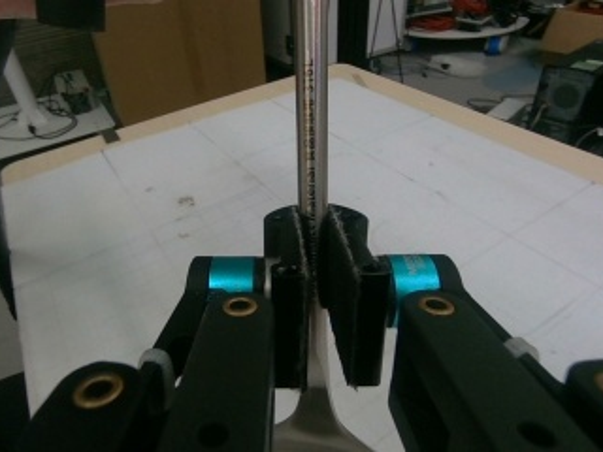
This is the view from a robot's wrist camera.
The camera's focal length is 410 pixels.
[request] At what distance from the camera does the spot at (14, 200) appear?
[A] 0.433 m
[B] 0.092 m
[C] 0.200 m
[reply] [A]
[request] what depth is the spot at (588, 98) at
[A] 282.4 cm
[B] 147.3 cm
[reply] [B]
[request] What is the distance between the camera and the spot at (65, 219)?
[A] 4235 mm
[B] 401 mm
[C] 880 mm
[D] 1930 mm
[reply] [B]
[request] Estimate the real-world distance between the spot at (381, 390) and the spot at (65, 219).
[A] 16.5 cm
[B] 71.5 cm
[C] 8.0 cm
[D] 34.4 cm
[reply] [D]
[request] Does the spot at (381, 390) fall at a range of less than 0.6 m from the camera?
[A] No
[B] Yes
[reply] [B]
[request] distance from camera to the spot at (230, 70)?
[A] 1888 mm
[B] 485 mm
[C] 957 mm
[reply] [A]
